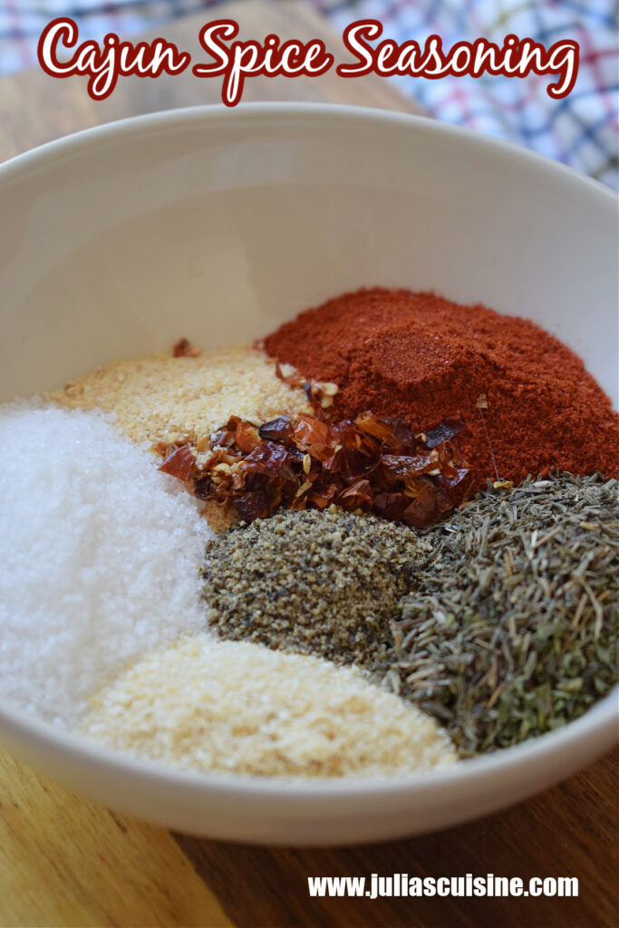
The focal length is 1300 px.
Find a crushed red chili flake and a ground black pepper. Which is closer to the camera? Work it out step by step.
Crushed red chili flake: pixel (327, 468), depth ≈ 25.9 cm
Ground black pepper: pixel (311, 583), depth ≈ 23.4 cm
Compare the depths: 23.4 < 25.9
Closer to the camera: ground black pepper
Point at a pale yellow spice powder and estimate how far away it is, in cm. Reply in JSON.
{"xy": [261, 716], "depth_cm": 20.8}
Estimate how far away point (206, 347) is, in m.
0.295
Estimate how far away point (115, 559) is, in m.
0.236
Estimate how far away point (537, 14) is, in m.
0.386
